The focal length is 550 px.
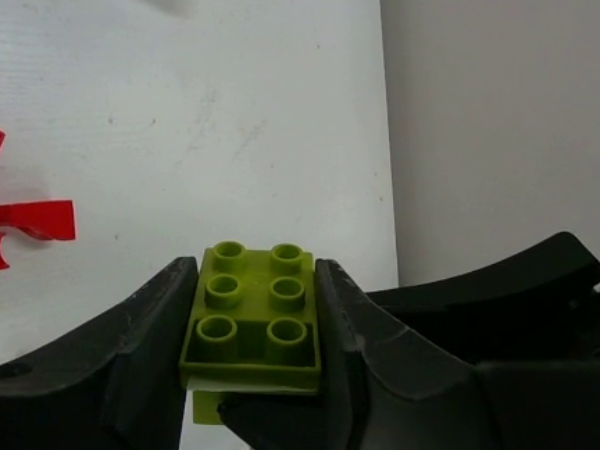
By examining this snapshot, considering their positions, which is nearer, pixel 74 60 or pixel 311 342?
pixel 311 342

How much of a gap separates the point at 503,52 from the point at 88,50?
0.51 m

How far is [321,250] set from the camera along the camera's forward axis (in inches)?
20.00

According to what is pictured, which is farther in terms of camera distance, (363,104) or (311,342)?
(363,104)

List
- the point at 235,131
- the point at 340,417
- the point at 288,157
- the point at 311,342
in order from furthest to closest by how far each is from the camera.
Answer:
the point at 288,157
the point at 235,131
the point at 311,342
the point at 340,417

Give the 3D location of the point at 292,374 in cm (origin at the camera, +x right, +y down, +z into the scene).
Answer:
(-0.2, 3.3, 12.0)

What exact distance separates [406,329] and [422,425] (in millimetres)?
49

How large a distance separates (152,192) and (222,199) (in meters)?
0.07

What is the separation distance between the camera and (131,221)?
30.1cm

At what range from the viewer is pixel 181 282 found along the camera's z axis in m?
0.12

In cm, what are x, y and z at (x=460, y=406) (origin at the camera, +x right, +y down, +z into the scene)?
(1.2, 1.4, 4.3)

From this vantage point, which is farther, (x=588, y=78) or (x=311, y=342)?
(x=588, y=78)

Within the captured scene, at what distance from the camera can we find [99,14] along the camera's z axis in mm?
281

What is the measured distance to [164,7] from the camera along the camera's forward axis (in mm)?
324

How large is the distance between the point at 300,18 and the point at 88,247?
0.972 ft

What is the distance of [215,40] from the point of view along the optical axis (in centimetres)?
36.8

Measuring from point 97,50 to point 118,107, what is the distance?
0.103 feet

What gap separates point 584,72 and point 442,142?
171 millimetres

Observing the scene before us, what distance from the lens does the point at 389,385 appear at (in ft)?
0.21

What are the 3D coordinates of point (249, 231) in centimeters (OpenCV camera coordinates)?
(-3.8, 0.5, 40.5)

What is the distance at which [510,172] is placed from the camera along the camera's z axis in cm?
64.8

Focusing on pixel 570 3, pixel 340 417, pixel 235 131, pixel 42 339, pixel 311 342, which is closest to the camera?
pixel 340 417

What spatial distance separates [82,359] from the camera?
0.261 ft
